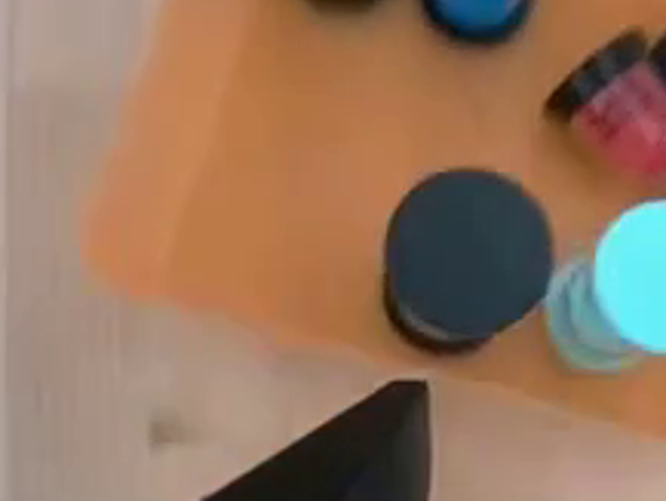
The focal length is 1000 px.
measured depth of the surface at (541, 63):
0.382 m
camera-to-surface at (615, 112) distance:
0.338 m
depth to the surface at (296, 370):
0.369 m
the surface at (225, 391) z distance from camera:
0.370 m
the surface at (351, 370) z distance from camera:
0.368 m
the surface at (231, 394) observed depth:
0.369 m
camera depth of the surface at (618, 185):
0.372 m
